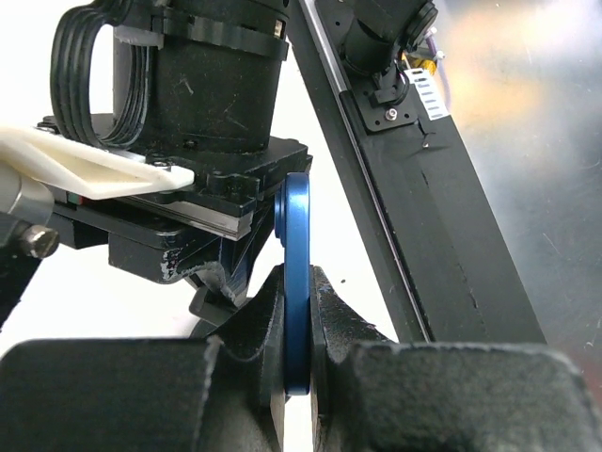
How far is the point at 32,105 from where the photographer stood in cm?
37.8

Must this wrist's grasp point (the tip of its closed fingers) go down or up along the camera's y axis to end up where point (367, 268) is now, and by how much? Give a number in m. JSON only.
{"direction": "down", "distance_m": 0.023}

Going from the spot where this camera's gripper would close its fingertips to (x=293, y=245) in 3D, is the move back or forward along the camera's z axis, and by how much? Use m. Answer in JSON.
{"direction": "back", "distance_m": 0.041}

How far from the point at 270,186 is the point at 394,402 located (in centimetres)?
11.9

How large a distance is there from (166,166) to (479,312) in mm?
401

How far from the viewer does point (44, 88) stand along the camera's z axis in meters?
0.384

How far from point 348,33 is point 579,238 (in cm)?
37.9

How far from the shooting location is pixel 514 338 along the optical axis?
1.339 feet

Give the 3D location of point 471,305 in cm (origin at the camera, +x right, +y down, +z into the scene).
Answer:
(18.8, 8.2, 41.0)

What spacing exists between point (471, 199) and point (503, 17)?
0.288m

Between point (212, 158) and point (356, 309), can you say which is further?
point (356, 309)

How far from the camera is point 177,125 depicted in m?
0.116

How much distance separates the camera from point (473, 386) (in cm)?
3.1

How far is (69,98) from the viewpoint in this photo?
0.312ft

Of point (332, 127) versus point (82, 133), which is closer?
point (82, 133)

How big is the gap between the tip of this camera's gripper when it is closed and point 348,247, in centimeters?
26.0

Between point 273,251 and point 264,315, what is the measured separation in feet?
0.974

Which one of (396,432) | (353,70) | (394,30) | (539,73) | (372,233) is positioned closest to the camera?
(396,432)

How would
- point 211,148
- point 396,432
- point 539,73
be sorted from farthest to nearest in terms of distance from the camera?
1. point 539,73
2. point 211,148
3. point 396,432

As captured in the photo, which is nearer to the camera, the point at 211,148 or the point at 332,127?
the point at 211,148

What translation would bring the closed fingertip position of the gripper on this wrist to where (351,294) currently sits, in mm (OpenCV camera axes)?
(53, 49, 244)

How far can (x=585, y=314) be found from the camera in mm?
433

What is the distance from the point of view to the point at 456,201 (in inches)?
17.11

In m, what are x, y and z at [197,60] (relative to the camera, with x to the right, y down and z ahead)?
(-0.032, -0.051, 0.110)

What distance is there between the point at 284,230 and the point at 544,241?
447mm

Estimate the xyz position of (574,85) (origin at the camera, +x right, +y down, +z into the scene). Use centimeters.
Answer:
(38.0, -20.6, 51.2)

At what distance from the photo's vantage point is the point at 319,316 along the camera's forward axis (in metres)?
0.093
